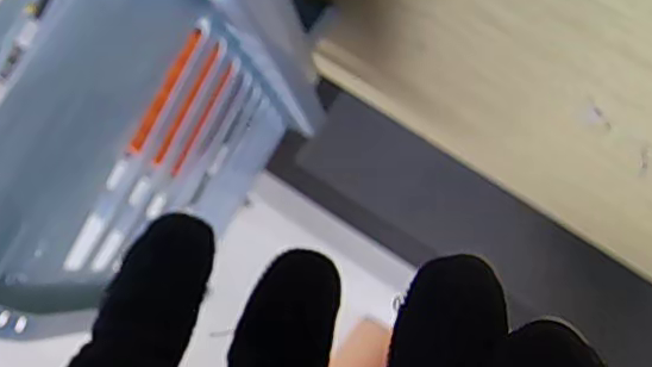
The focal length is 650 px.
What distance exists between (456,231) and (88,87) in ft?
1.459

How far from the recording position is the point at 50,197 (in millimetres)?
197

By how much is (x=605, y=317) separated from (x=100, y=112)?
48.1cm

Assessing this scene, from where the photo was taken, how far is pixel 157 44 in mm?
213

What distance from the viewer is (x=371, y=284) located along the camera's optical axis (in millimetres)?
607

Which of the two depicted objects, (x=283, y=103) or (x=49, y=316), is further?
(x=283, y=103)

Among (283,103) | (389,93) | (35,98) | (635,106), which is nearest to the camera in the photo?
(35,98)

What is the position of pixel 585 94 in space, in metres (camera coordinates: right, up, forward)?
(0.102, 0.034, 0.311)

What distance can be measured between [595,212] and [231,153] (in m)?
0.245

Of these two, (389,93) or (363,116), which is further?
(363,116)

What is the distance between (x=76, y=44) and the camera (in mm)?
196

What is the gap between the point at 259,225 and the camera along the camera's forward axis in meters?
0.633

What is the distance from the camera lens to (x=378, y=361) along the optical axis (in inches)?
23.23

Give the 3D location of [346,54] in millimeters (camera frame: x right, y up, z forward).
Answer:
(10, 87, 479)

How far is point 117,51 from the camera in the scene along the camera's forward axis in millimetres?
204

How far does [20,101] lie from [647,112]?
23.5 cm

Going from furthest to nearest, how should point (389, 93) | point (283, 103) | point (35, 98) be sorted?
point (389, 93) → point (283, 103) → point (35, 98)

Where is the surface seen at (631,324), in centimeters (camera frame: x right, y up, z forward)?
(22.7, -11.2, 56.9)

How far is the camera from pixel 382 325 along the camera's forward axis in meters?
0.597

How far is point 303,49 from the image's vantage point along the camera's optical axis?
0.335 m

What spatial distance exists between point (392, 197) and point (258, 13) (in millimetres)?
398

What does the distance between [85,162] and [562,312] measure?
0.467 metres

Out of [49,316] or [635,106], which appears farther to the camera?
[635,106]
